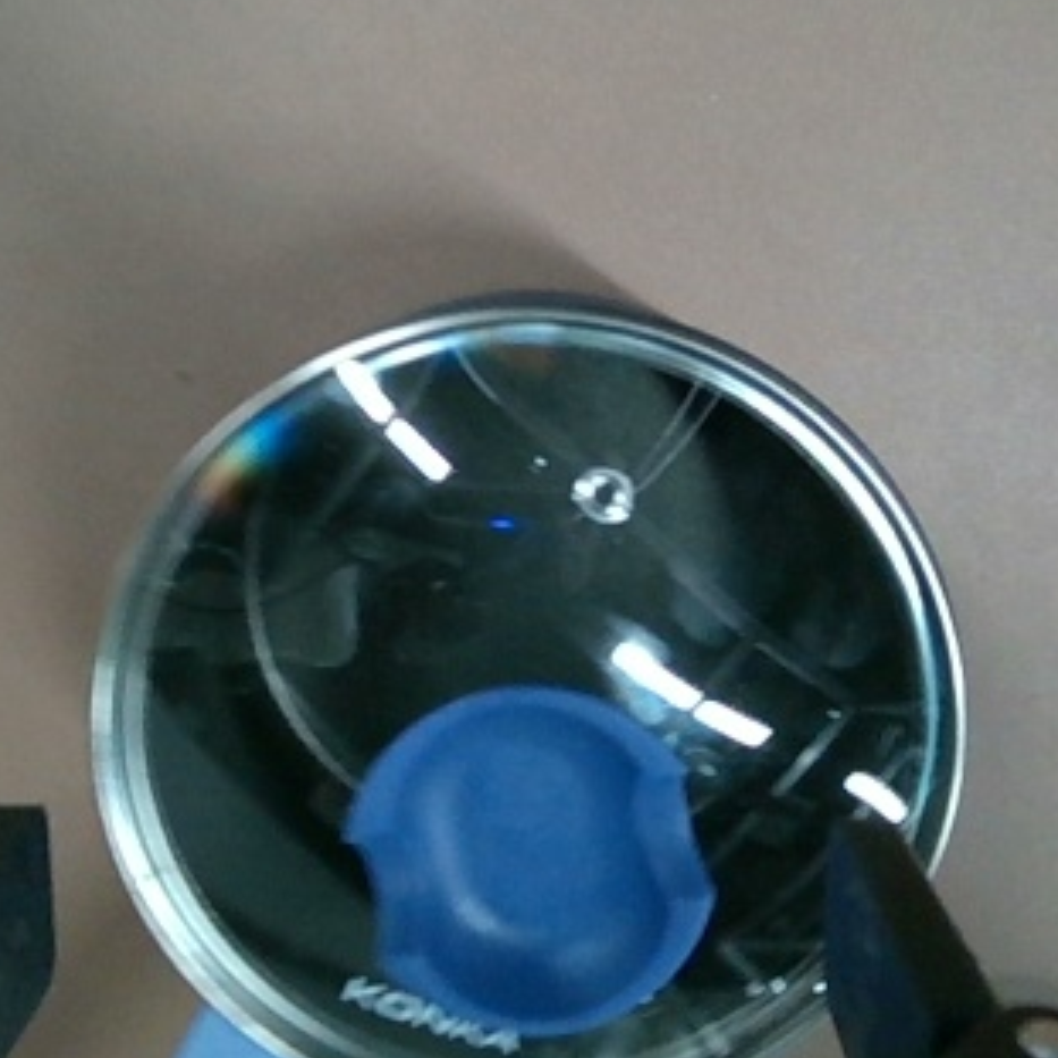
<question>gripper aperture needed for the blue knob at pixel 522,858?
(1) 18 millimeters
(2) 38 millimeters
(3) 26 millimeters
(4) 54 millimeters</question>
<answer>(4) 54 millimeters</answer>
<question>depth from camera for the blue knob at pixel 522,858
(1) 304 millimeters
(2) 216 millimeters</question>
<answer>(2) 216 millimeters</answer>
